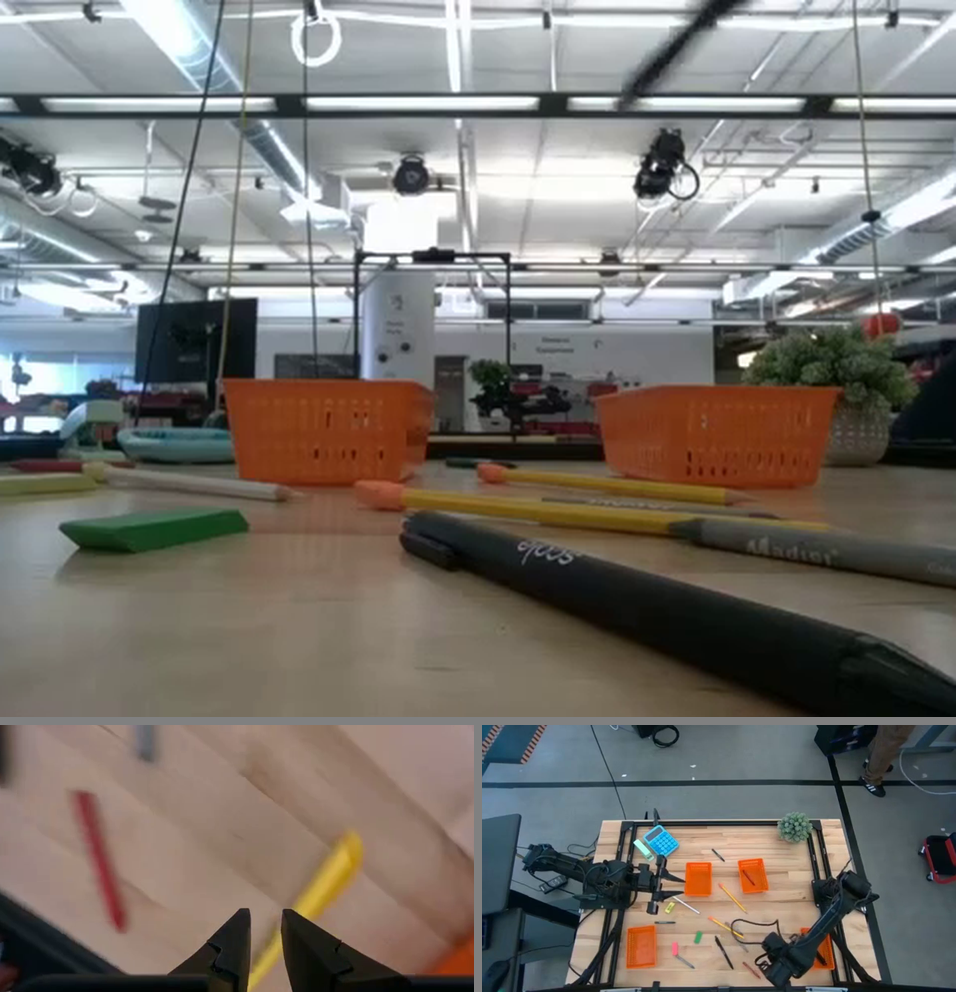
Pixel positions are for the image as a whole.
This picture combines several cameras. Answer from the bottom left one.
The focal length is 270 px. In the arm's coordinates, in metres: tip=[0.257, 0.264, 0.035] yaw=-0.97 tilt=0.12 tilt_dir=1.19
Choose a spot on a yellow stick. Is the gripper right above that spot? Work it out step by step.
Yellow stick: at (327, 880)
Where the gripper would land: (267, 884)
Gap right in the image: about 0.033 m
Gap up in the image: about 0.004 m
Image right, in the arm's axes = (cos(yaw), sin(yaw)) = (cos(-0.97), sin(-0.97)) = (0.565, -0.825)
Image up, in the arm's axes = (-sin(yaw), cos(yaw)) = (0.825, 0.565)
Move = gap right * image right + gap up * image up = 0.033 * (0.565, -0.825) + 0.004 * (0.825, 0.565) = (0.022, -0.025) m
Target = tip + move = (0.257, 0.264) + (0.022, -0.025) = (0.279, 0.239) m
Distance to move = sqrt(0.022^2 + (-0.025)^2) = 0.033 m
Lined up (within 0.02 m)? 0.033 >= 0.02, so no
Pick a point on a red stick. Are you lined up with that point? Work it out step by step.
Red stick: at (99, 859)
Where the gripper would land: (267, 884)
Gap right in the image: about -0.101 m
Gap up in the image: about 0.014 m
Image right, in the arm's axes = (cos(yaw), sin(yaw)) = (cos(-0.97), sin(-0.97)) = (0.565, -0.825)
Image up, in the arm's axes = (-sin(yaw), cos(yaw)) = (0.825, 0.565)
Move = gap right * image right + gap up * image up = -0.101 * (0.565, -0.825) + 0.014 * (0.825, 0.565) = (-0.046, 0.091) m
Target = tip + move = (0.257, 0.264) + (-0.046, 0.091) = (0.211, 0.355) m
Distance to move = sqrt((-0.046)^2 + 0.091^2) = 0.102 m
Lined up (within 0.02 m)? 0.102 >= 0.02, so no
